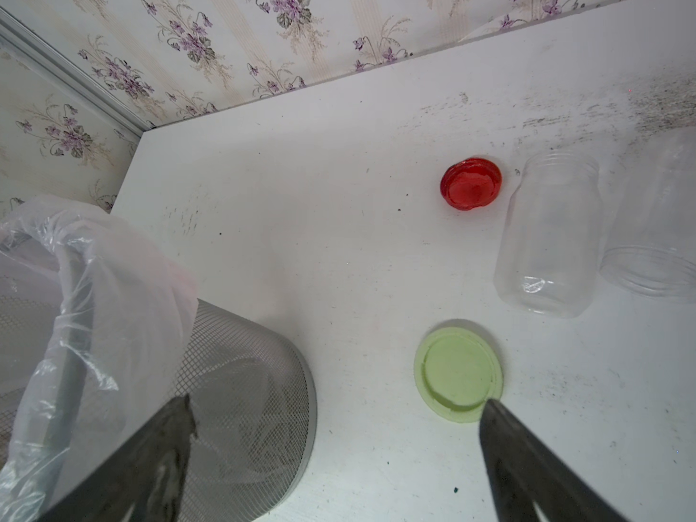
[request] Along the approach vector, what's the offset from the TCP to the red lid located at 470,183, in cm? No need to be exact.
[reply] 30 centimeters.
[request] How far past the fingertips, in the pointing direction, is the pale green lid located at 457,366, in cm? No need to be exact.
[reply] Roughly 16 centimeters ahead of the tips.
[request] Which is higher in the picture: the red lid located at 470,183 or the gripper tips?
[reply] The red lid located at 470,183 is higher in the picture.
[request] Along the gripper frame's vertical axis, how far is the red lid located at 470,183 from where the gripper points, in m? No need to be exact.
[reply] The TCP, moving up or down in the gripper's frame to center on the red lid located at 470,183, needs to go 0.03 meters down.
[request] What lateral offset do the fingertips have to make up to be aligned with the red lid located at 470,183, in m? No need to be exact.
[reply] 0.16 meters right.
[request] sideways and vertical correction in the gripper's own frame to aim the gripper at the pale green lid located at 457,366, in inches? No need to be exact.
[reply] The gripper should go 5 inches right and 6 inches down.
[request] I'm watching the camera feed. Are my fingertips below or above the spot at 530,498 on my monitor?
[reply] The fingertips appear above the spot at 530,498 in the frame.
